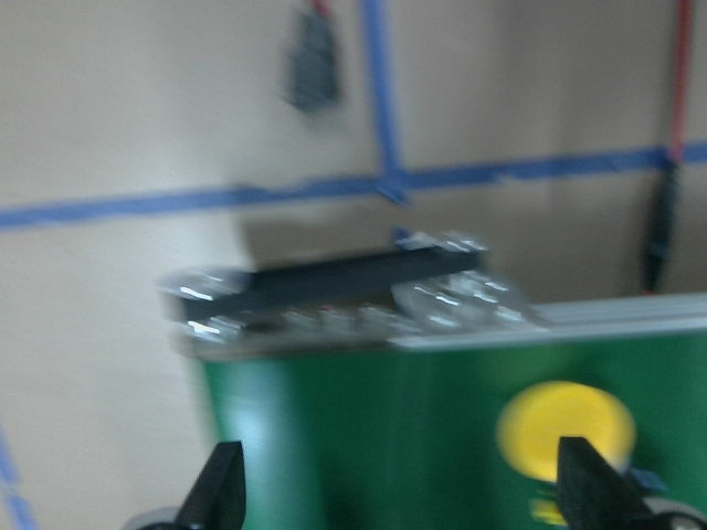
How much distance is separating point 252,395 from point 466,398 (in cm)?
7.9

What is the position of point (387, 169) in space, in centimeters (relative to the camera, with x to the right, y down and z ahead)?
(1.4, -4.5, 23.4)

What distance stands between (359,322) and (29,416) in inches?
8.33

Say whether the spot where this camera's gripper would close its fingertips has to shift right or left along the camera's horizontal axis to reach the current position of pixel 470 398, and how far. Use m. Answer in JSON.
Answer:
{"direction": "right", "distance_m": 0.029}

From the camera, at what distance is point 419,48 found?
0.716 feet

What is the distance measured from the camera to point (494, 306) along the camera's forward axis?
0.200m

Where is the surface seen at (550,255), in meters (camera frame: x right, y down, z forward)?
(0.093, -0.006, 0.246)

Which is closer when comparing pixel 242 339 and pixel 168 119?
pixel 242 339

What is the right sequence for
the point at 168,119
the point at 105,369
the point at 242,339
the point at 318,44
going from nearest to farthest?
the point at 242,339
the point at 318,44
the point at 168,119
the point at 105,369

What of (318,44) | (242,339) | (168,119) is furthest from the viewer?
(168,119)

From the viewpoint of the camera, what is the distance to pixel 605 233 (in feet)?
0.794

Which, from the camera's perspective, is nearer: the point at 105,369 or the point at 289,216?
the point at 289,216

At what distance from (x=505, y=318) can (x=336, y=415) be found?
0.073 metres

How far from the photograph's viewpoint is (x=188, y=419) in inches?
10.96

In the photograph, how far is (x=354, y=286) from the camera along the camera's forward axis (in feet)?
0.635

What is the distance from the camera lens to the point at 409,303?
0.202 m

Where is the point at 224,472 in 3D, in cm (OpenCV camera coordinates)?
(-3.3, 5.1, 12.7)

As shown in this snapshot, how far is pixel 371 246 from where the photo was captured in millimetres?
246

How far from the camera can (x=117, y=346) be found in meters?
0.265

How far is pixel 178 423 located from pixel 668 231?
266 mm

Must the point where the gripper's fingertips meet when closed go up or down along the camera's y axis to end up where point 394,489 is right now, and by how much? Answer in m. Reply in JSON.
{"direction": "down", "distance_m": 0.030}

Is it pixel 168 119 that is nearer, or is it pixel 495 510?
pixel 495 510

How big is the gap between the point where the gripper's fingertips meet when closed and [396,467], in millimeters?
43

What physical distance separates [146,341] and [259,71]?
146 mm

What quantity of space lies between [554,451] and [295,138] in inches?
6.59

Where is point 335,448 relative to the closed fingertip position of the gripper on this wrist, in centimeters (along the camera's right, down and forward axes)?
(-2.1, 1.2, 3.6)

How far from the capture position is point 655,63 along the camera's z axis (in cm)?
21.9
